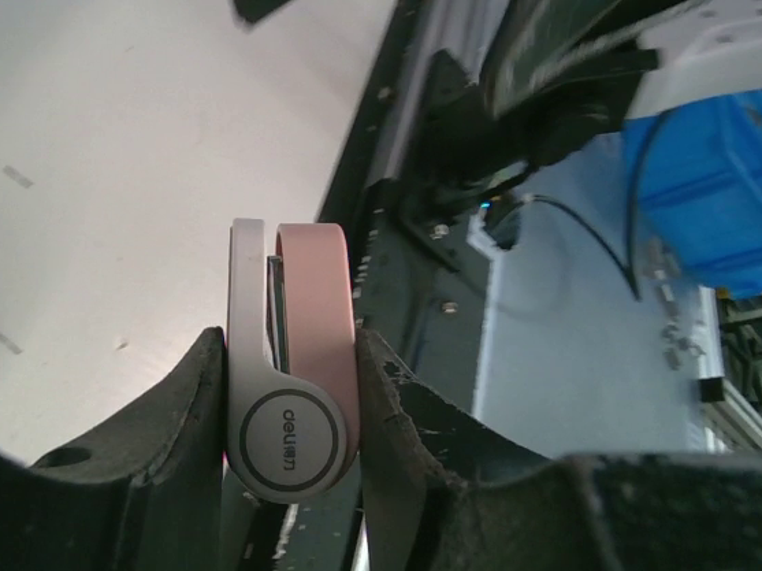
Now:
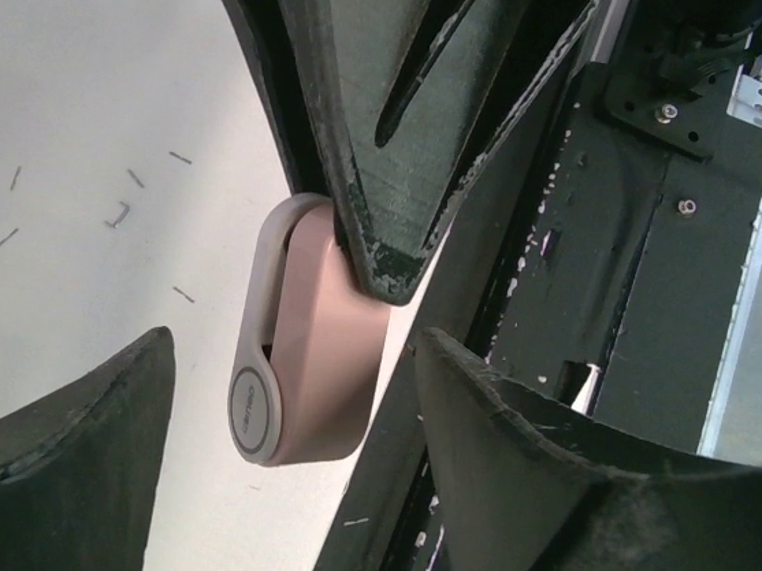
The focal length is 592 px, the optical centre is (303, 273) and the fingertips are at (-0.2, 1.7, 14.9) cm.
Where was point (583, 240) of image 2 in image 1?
[385, 324]
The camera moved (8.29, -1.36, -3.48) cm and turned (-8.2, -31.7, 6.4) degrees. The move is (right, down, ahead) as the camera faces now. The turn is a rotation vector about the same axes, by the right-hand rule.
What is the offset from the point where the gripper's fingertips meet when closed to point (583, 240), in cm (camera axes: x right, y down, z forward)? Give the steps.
Match in image 1: (385, 324)
Lens distortion: small
With the camera's turn undone = (385, 324) rotated by (8.2, 31.7, -6.4) degrees = (794, 205)
Parallax in x = 794 − 583 = 211 px
Pixels from centre = 794 − 303 = 491 px
Depth = (focal length × move right − pixels from centre × move ahead) ÷ parallax = (592 × 8.29 − 491 × (-3.48)) ÷ 211 = (4907.68 − (-1708.68)) ÷ 211 = 6616.36 ÷ 211 = 31.4 cm
Right of the camera ≈ 15.0 cm
Down from the camera ≈ -1.8 cm
Offset = (right, down, depth) − fingertips = (15.0, -1.8, 31.4) − (-0.2, 1.7, 14.9) = (15.2, -3.5, 16.5) cm
Would closing now pinch that exact spot? no
